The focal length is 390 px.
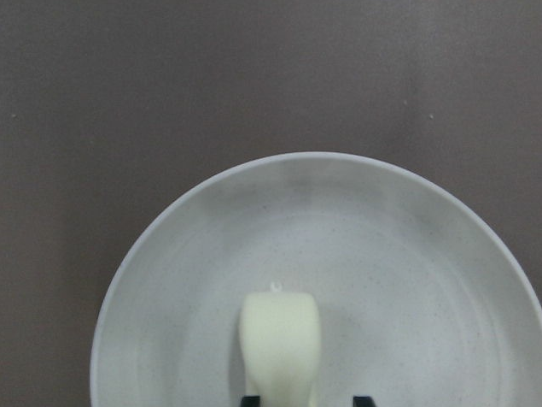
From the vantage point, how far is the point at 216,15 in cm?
20.9

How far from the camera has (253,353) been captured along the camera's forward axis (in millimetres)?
158

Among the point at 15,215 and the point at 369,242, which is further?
the point at 15,215

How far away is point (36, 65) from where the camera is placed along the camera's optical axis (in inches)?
8.59

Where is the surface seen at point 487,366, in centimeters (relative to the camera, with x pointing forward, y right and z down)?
(17.6, 9.7, 7.3)

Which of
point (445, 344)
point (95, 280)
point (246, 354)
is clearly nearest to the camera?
point (246, 354)

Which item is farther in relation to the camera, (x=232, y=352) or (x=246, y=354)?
(x=232, y=352)

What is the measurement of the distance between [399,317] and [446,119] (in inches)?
3.91

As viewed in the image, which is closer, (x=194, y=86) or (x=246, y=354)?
(x=246, y=354)

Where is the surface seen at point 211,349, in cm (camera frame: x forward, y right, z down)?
(19.5, -2.9, 7.2)

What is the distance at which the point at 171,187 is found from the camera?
0.207 metres

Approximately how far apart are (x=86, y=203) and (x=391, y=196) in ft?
0.512

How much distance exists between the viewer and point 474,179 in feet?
0.629

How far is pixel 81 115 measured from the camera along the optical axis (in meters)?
0.214

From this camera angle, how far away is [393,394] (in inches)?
7.32

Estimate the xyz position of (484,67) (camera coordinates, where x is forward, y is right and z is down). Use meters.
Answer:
(0.194, 0.106, -0.067)

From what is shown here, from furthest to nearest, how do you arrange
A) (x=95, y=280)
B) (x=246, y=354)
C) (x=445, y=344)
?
(x=95, y=280) → (x=445, y=344) → (x=246, y=354)

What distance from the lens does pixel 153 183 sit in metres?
0.208

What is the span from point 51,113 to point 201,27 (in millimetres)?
94

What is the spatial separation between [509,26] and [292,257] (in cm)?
15.7

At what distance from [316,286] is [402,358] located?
0.170ft

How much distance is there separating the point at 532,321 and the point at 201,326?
147 mm

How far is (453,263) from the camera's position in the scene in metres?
0.180
